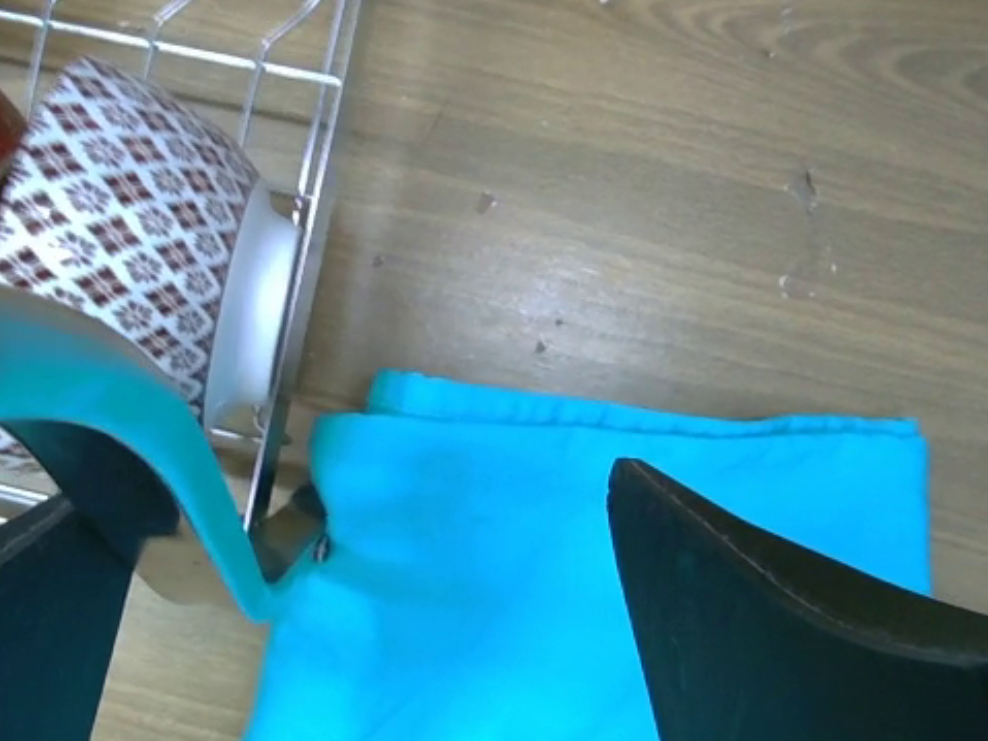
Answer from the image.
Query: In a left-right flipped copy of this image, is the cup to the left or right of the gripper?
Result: Right.
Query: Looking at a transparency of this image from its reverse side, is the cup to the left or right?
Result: Right.
